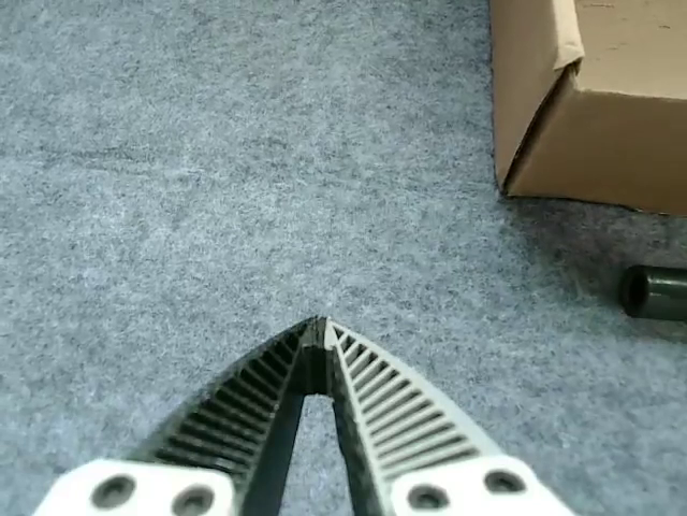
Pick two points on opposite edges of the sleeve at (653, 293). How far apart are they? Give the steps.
Real size ≈ 1.8 cm
Edges: (651, 319), (656, 266)
Apparent size = √((656 − 651)² + (319 − 266)²) = 53 px
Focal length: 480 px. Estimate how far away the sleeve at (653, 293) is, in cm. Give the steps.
Distance = focal length × real size ÷ apparent size = 480 × 1.8 ÷ 53 = 16.3 cm
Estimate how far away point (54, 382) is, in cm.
16.2
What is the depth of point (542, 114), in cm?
14.6
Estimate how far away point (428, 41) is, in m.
0.22
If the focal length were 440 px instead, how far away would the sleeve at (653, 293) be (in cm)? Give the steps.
Distance = focal length × real size ÷ apparent size = 440 × 1.8 ÷ 53 = 14.9 cm
